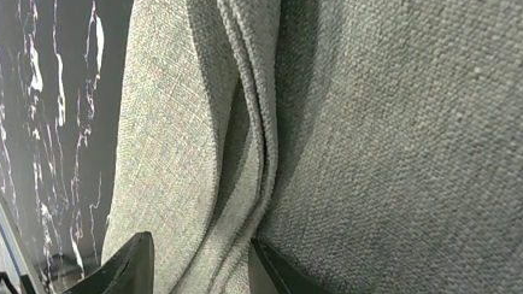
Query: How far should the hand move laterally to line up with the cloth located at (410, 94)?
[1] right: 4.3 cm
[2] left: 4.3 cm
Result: [1] right: 4.3 cm
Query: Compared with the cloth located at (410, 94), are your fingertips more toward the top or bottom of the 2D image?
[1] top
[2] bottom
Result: [2] bottom
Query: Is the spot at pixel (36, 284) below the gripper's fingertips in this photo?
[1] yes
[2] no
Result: [1] yes
